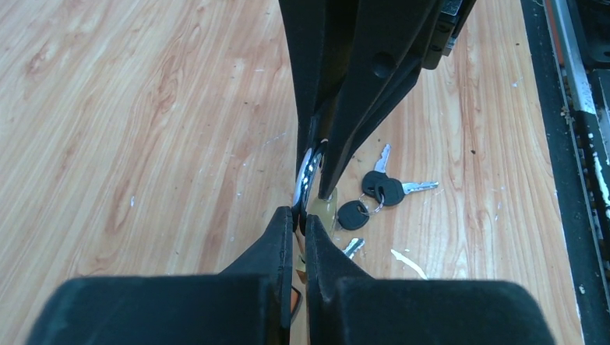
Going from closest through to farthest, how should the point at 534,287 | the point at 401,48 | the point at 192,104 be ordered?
the point at 401,48, the point at 534,287, the point at 192,104

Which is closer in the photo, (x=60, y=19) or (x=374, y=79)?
(x=374, y=79)

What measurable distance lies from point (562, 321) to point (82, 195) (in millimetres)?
396

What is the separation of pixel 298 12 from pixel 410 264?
19.9 cm

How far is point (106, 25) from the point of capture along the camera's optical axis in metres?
0.426

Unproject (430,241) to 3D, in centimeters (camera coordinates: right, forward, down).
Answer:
(9.5, 25.4, 5.3)

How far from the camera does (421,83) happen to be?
1.068 ft

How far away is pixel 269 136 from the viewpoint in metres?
0.316

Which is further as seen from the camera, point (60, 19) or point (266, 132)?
point (60, 19)

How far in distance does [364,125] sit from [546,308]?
187 millimetres

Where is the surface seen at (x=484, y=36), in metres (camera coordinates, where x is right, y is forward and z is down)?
(0.185, 0.346, -0.141)

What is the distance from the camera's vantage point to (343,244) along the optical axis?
0.260 meters

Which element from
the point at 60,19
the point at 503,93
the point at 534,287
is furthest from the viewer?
the point at 60,19

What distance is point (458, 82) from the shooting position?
1.056 feet

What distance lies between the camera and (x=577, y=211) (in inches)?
10.25

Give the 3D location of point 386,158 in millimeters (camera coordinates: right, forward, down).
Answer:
(70, 290, -12)

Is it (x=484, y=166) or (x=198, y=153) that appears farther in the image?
(x=198, y=153)

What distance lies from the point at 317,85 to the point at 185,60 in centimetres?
30.1

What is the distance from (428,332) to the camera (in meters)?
0.031

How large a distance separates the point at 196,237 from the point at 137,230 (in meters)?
0.055

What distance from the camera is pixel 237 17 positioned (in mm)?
403

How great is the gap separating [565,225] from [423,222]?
108 millimetres

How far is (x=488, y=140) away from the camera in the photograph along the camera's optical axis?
289 millimetres
